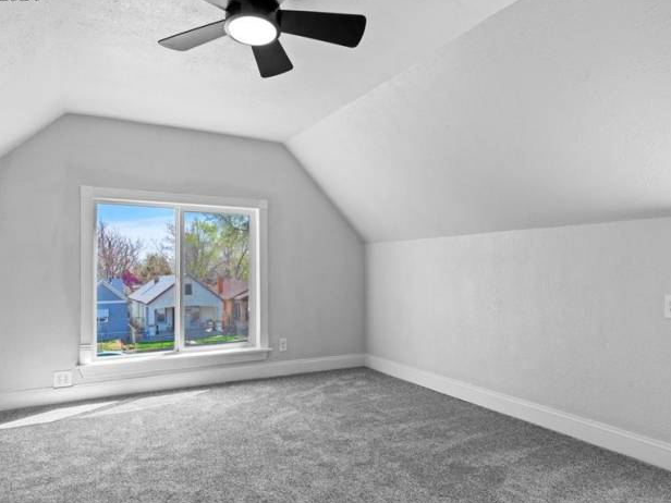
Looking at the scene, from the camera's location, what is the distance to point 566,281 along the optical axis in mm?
3321

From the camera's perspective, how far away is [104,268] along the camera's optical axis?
4.06 metres

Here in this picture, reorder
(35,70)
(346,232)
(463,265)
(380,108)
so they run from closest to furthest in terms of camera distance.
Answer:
(35,70)
(380,108)
(463,265)
(346,232)

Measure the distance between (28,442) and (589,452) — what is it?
11.5 ft

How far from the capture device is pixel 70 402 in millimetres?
3765

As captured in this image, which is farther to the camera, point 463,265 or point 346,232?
point 346,232

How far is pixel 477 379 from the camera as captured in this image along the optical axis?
13.0ft

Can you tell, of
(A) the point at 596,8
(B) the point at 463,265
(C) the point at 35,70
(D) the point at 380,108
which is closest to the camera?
(A) the point at 596,8

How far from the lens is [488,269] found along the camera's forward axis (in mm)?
3949

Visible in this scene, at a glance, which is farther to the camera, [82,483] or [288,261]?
[288,261]

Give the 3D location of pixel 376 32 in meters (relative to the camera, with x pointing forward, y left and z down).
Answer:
(2.61, -0.22, -1.22)

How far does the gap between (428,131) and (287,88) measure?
107 cm

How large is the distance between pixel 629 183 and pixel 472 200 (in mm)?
1175

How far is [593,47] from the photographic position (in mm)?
2224

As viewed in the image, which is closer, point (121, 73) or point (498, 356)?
point (121, 73)

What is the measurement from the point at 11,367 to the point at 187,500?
2331 mm

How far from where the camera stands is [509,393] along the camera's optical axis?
3.69 metres

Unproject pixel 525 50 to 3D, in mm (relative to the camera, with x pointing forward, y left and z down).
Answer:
(2453, -974, -1034)

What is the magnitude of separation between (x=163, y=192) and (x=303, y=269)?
1.61 m

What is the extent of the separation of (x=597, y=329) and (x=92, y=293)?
387 cm

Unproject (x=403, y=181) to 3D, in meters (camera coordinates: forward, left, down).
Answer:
(4.08, -0.58, -0.61)

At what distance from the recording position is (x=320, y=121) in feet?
13.5

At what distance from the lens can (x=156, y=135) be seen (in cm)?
424
